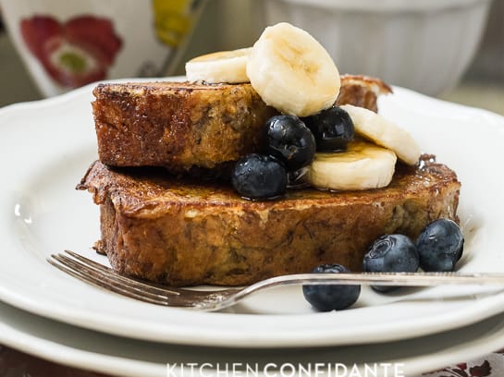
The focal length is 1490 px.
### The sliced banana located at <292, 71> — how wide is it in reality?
Approximately 29 millimetres.

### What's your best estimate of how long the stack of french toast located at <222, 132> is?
Approximately 107 millimetres.

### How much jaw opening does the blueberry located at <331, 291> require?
Approximately 15 millimetres.

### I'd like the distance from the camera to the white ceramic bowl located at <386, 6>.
Approximately 558 millimetres.

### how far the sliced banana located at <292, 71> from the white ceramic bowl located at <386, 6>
Approximately 130 millimetres.

